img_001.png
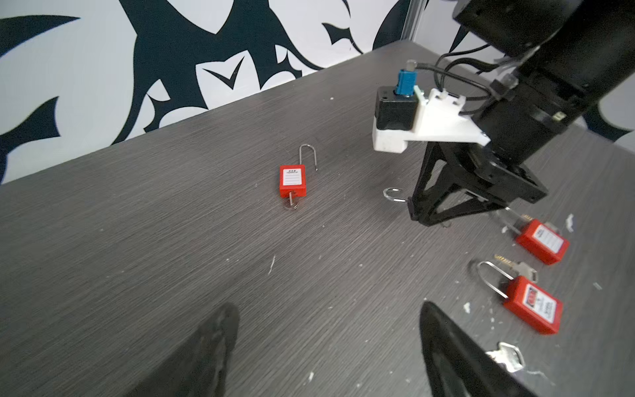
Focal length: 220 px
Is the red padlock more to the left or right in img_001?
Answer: right
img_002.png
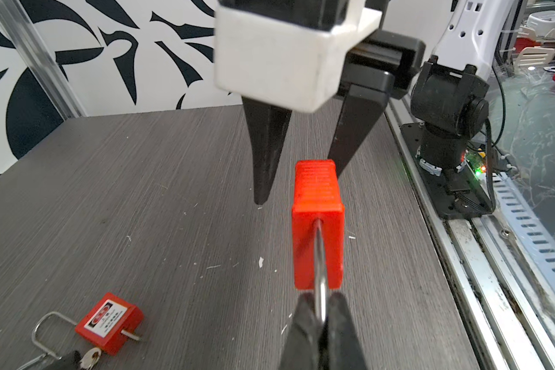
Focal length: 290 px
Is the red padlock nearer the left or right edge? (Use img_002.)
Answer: left
